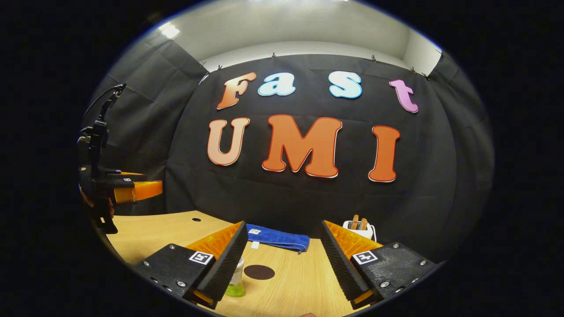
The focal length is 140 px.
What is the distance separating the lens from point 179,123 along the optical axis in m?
0.83

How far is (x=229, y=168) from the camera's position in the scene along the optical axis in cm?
68.6

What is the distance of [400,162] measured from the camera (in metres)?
0.47

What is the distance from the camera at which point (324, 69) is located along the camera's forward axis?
0.67m

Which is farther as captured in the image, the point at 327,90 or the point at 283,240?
the point at 327,90

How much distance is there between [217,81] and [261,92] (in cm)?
50.4

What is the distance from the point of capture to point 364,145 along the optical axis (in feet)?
1.75

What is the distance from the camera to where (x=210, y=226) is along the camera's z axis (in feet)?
1.86

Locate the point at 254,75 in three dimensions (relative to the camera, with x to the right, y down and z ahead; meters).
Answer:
(-0.196, -0.675, 0.775)

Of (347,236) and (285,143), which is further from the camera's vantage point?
(285,143)

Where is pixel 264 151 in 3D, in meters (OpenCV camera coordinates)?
(-0.088, -0.059, 0.642)

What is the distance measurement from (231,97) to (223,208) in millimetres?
772

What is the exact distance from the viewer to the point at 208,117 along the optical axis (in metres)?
0.79

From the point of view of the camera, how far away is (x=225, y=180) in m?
0.69

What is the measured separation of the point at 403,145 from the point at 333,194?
437mm

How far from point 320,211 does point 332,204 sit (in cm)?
6.2

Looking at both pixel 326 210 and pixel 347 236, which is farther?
pixel 326 210
